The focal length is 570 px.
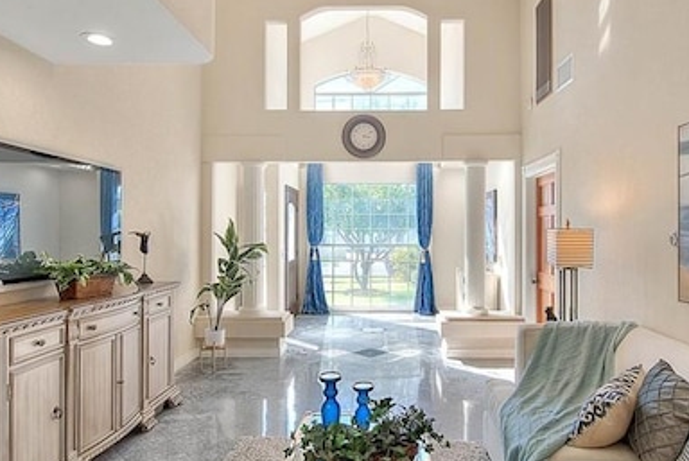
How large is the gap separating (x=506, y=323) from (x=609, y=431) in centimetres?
378

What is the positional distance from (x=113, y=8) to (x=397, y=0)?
4248mm

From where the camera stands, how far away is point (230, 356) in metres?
6.38

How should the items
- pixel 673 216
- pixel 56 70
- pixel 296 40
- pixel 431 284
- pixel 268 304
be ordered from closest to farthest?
pixel 673 216
pixel 56 70
pixel 296 40
pixel 268 304
pixel 431 284

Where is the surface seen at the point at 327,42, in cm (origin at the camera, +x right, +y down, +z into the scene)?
(-29, -329, 984)

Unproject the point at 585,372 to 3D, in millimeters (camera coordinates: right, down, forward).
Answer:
(1322, 771, 3161)

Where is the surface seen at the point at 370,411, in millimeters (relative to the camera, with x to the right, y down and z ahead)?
(107, 739, 2378)

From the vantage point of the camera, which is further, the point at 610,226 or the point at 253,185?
the point at 253,185

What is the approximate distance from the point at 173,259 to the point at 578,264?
3.75 metres

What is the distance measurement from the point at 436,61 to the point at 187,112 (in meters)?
2.81

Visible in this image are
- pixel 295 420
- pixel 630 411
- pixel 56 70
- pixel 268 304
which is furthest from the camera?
pixel 268 304

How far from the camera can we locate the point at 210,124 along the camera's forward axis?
6.45 metres

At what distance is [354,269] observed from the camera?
32.7ft

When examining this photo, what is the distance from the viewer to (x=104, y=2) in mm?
2737

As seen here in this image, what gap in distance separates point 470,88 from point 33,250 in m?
4.78

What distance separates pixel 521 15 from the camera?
246 inches

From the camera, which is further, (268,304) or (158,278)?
(268,304)

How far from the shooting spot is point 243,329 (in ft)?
21.0

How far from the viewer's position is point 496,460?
3.19 meters

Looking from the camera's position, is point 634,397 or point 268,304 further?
point 268,304

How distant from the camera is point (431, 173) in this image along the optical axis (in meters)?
9.68

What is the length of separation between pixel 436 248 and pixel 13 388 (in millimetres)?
7766

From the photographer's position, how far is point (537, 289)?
235 inches
